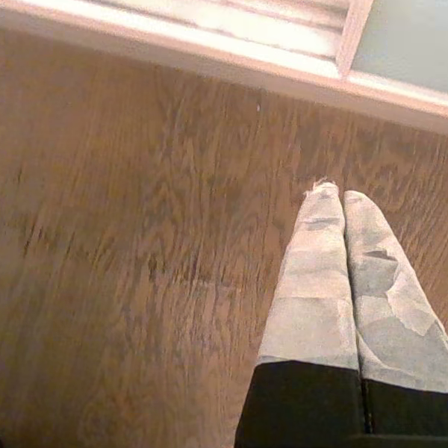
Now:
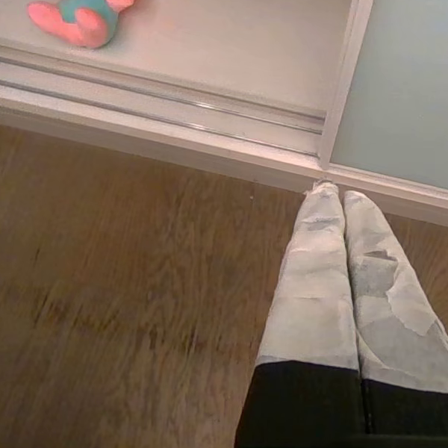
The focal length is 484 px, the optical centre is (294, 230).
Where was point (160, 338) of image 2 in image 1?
[160, 269]
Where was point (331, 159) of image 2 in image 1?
[352, 65]
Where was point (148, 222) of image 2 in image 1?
[141, 137]
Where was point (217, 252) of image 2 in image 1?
[220, 173]
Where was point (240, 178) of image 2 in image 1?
[244, 84]
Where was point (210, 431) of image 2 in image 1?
[217, 366]
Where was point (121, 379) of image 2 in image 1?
[121, 312]
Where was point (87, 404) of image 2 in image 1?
[87, 337]
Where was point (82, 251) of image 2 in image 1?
[69, 172]
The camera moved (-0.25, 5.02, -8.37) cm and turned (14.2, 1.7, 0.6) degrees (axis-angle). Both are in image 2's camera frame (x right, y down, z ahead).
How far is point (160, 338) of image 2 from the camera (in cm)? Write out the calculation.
Same point in image 1: (160, 269)
Lens distortion: small
Without the rotation = (160, 269) rotated by (-14.2, -1.7, -0.6) degrees = (138, 397)
Shift in y = 397 - 338 = 59 px
Pixels from centre = 397 - 230 = 167 px
Depth = (focal length * move down - pixels from centre * move ahead) / shift = (484 * 5.02 - 167 * (-8.37)) / 59 = (2429.68 - (-1397.79)) / 59 = 3827.47 / 59 = 64.9 cm
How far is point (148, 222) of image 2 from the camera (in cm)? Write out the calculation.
Same point in image 1: (141, 137)
Lens distortion: small
Without the rotation = (141, 137) rotated by (-14.2, -1.7, -0.6) degrees = (127, 259)
Shift in y = 259 - 222 = 37 px
Pixels from centre = 259 - 230 = 29 px
Depth = (focal length * move down - pixels from centre * move ahead) / shift = (484 * 5.02 - 29 * (-8.37)) / 37 = (2429.68 - (-242.73)) / 37 = 2672.41 / 37 = 72.2 cm
